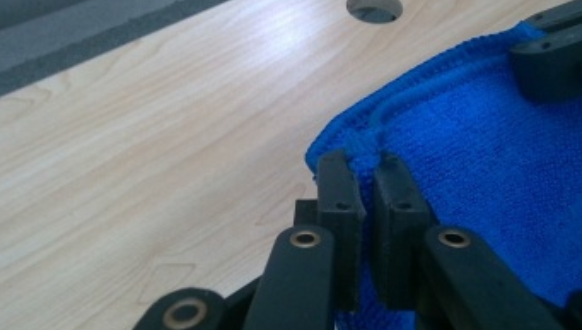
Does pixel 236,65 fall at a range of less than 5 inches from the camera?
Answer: no
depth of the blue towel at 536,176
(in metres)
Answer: Roughly 0.109 metres.
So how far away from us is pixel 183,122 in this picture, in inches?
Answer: That's 9.8 inches.
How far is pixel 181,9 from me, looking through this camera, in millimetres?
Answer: That's 1295 millimetres.
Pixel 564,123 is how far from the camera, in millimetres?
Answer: About 126 millimetres.
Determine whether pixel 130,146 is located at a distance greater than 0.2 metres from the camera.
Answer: yes
